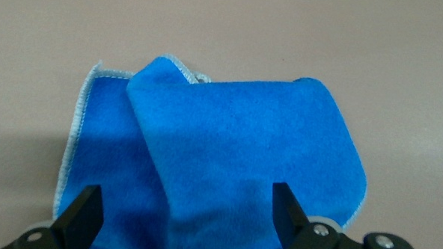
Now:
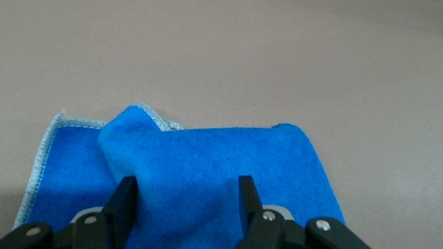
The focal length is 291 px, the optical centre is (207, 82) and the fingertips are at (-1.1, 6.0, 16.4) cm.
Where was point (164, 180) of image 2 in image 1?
[188, 133]
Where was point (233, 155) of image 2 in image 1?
[255, 108]
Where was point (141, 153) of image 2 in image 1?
[166, 108]
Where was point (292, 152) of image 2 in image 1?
[313, 105]
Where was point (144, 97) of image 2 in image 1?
[173, 49]
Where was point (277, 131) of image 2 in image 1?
[299, 85]
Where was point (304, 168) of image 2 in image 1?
[326, 120]
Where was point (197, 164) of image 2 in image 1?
[220, 118]
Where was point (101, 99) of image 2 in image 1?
[133, 51]
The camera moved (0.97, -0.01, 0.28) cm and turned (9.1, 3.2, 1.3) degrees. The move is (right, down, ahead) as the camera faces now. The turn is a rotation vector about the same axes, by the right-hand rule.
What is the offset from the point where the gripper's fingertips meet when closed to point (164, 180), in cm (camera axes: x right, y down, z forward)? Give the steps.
Same point in image 1: (188, 133)
Lens distortion: small
Without the rotation = (188, 133) rotated by (-9.1, -3.2, -1.3) degrees = (172, 183)
Parallax in x = 172 - 164 = 8 px, too small to triangulate
Depth by eye ≈ 15.1 cm
Right of the camera = (x - centre x) * depth / focal length = (164 - 207) * 15.1 / 291 = -2.2 cm
Down from the camera = (y - centre y) * depth / focal length = (180 - 82) * 15.1 / 291 = 5.1 cm
From the fingertips = (right, down, depth) - fingertips = (-2.2, 5.1, 15.1) - (-1.1, 6.0, 16.4) = (-1.1, -0.9, -1.3) cm
Is that point where the fingertips would close? maybe
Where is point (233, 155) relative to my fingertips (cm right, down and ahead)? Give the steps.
Same point in image 1: (255, 108)
Lens distortion: small
Without the rotation = (255, 108) rotated by (-9.1, -3.2, -1.3) degrees = (241, 154)
Parallax in x = 241 - 233 = 8 px, too small to triangulate
Depth by eye ≈ 17.3 cm
Right of the camera = (x - centre x) * depth / focal length = (233 - 207) * 17.3 / 291 = 1.5 cm
Down from the camera = (y - centre y) * depth / focal length = (155 - 82) * 17.3 / 291 = 4.3 cm
From the fingertips = (right, down, depth) - fingertips = (1.5, 4.3, 17.3) - (-1.1, 6.0, 16.4) = (2.6, -1.7, 0.9) cm
Is that point where the fingertips would close? maybe
